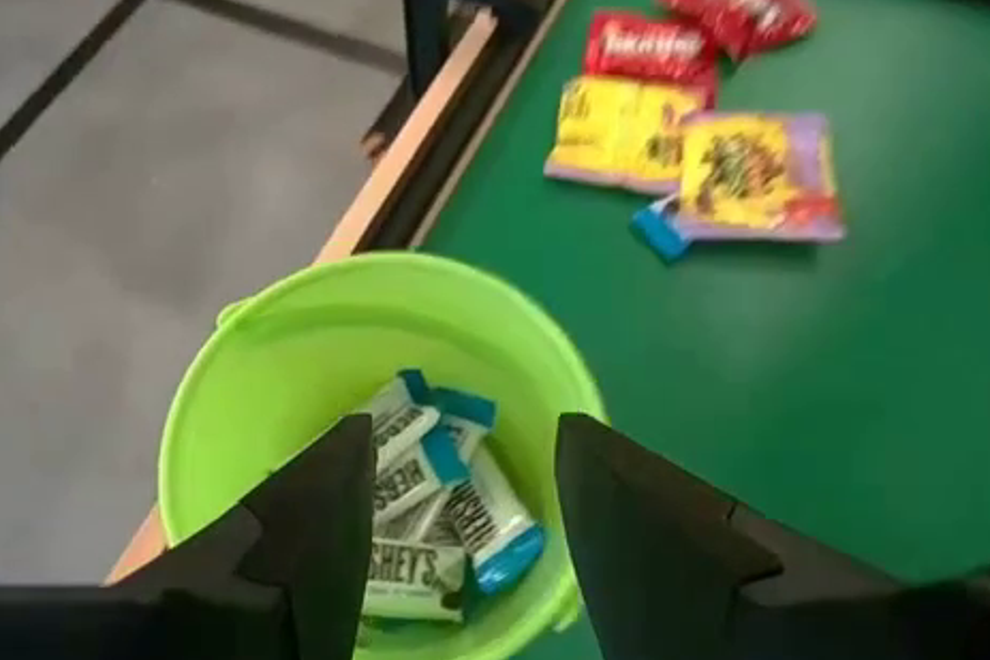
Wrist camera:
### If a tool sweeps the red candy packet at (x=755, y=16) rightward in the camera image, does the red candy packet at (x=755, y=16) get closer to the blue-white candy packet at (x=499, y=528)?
no

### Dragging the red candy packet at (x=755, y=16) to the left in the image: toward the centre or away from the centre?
toward the centre

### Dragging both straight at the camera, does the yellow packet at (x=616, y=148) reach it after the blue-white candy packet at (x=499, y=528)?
yes

